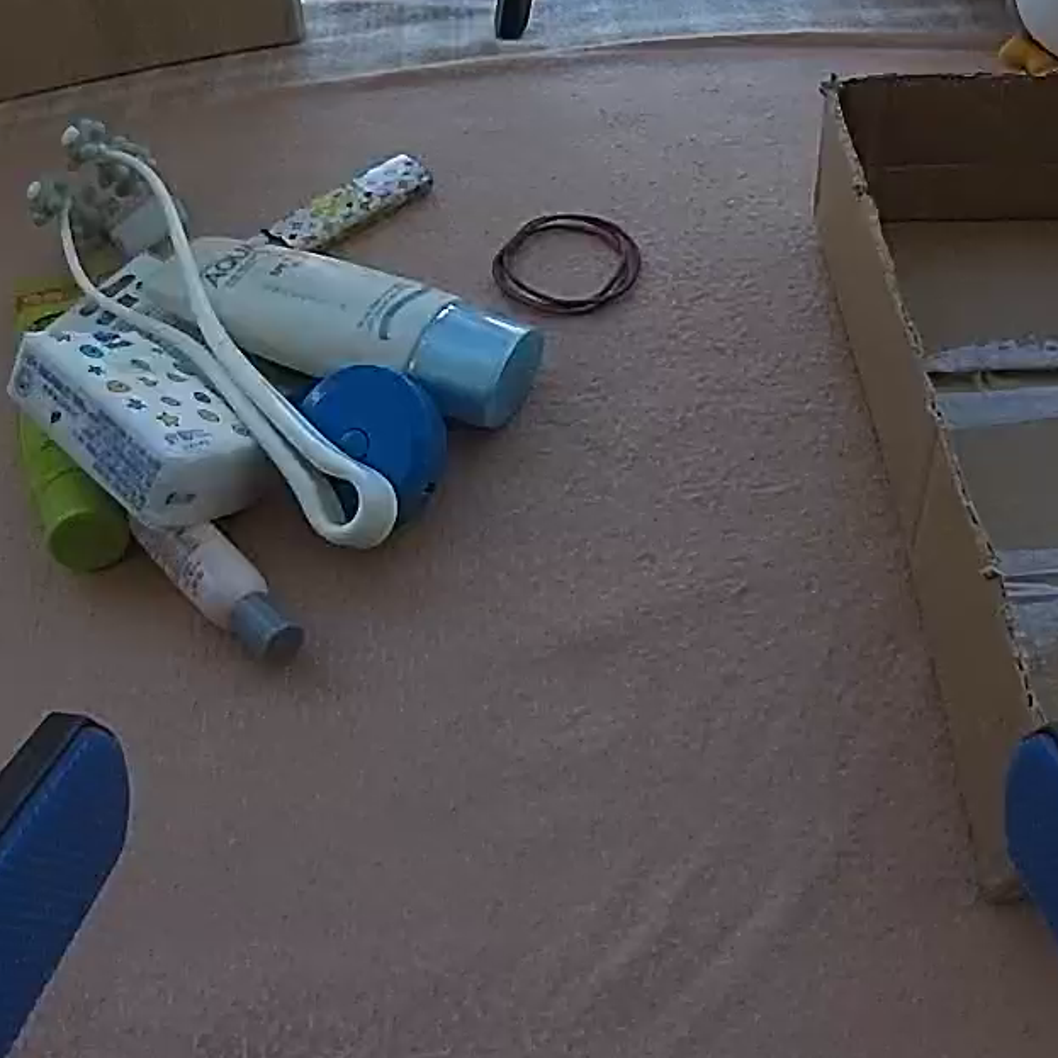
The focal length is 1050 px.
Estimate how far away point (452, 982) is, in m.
0.23
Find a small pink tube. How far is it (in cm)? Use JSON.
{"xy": [219, 579], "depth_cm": 28.7}
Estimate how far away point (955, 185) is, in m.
0.36
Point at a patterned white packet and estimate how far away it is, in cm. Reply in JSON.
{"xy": [133, 410], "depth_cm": 28.3}
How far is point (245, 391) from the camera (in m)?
0.31
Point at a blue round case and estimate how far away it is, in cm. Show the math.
Pixel: (377, 428)
Edges: (336, 373), (438, 480)
Span in pixels = sqrt((438 - 336)^2 + (480 - 373)^2) = 148 px
True span ≈ 4.6 cm
Depth = focal length * true span / span in pixels = 1050 * 4.6 / 148 = 32.6 cm
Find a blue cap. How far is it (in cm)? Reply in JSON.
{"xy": [481, 365], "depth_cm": 31.9}
